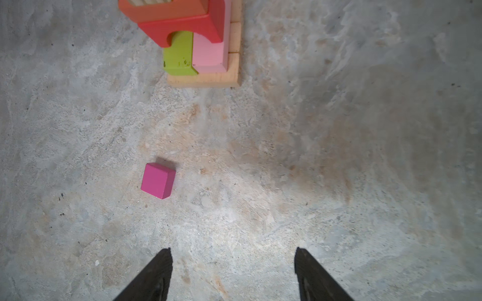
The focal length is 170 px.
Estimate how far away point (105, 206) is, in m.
0.226
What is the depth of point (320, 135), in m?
0.156
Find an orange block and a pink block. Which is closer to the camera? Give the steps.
Orange block: at (151, 14), depth ~ 11.6 cm
Pink block: at (158, 179), depth ~ 18.6 cm
Comparison: 11.6 < 18.6
Closer: orange block
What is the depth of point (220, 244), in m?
0.188
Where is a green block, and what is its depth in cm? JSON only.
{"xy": [178, 53], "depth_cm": 15.4}
